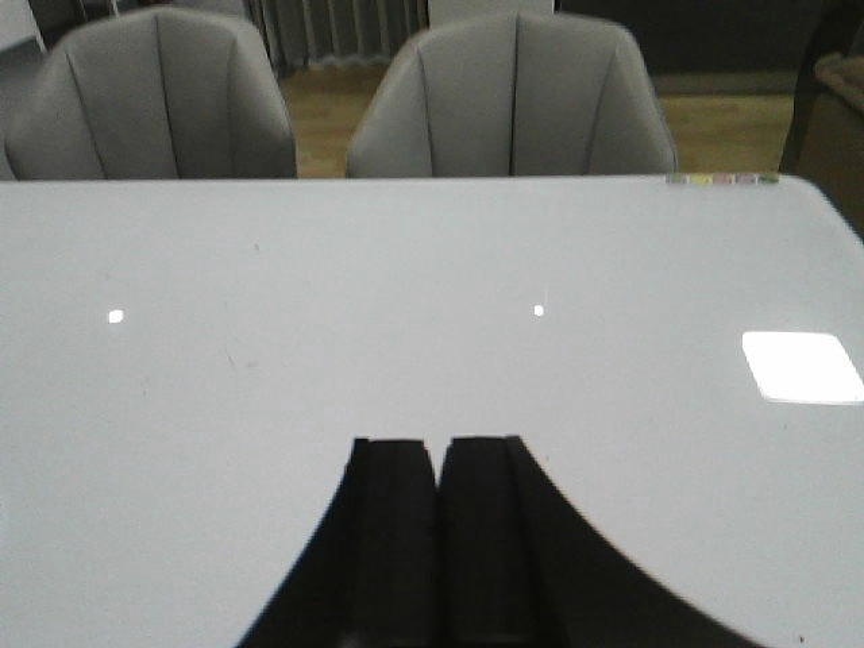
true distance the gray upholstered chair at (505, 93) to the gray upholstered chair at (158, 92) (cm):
64.1
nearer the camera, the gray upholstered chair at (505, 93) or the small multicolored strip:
small multicolored strip
